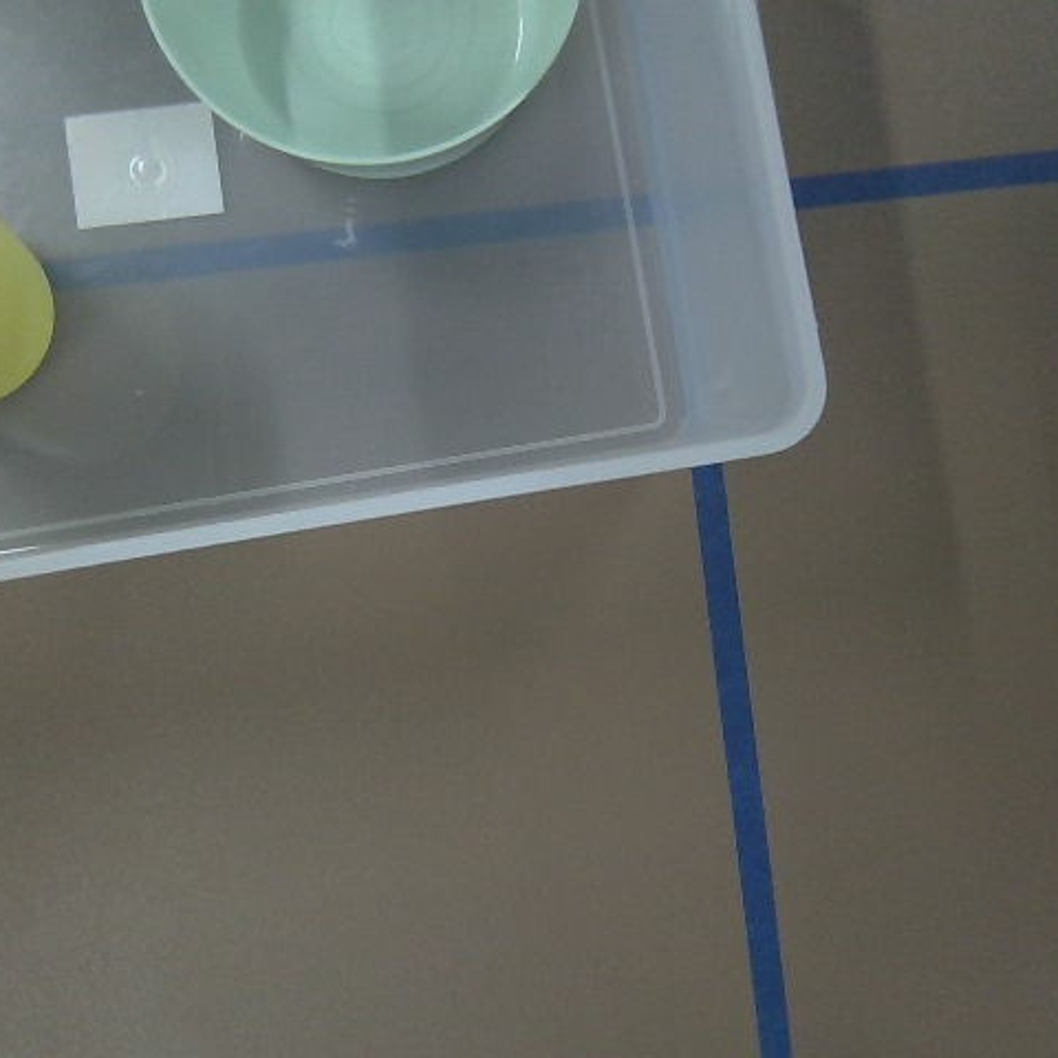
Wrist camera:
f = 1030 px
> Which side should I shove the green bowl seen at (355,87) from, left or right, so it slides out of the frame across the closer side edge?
right
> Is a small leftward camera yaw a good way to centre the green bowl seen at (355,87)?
yes
